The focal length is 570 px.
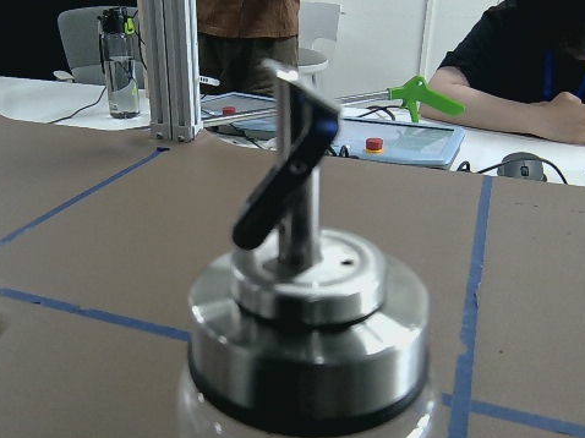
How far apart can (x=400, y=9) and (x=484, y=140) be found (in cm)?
146.1

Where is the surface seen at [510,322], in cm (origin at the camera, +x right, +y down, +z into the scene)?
(15.2, 7.2, 40.1)

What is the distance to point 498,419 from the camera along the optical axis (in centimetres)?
31.5

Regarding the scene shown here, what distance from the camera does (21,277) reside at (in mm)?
438

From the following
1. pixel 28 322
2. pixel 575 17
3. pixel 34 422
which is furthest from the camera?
pixel 575 17

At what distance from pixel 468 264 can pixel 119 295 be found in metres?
0.281

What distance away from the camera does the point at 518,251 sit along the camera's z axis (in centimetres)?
49.7

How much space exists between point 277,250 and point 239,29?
172.0 cm

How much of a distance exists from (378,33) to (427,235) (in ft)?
6.994

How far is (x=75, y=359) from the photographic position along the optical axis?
13.79 inches

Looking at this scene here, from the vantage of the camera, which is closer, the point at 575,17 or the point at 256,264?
the point at 256,264

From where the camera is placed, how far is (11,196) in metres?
0.589

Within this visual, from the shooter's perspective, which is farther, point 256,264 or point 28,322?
point 28,322

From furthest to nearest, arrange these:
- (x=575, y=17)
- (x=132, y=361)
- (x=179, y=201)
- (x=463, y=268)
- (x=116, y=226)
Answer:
(x=575, y=17), (x=179, y=201), (x=116, y=226), (x=463, y=268), (x=132, y=361)

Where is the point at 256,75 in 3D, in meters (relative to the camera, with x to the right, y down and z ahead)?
(-0.116, -0.458, 1.803)

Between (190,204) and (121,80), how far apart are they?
78.3 centimetres

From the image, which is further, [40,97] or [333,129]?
[40,97]

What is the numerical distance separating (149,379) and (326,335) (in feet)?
0.849

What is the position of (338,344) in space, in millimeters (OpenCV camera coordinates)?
(8, 23, 103)

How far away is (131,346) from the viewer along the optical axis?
364mm

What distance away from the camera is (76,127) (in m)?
0.827

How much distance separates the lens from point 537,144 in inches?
44.15

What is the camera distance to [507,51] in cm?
128.8
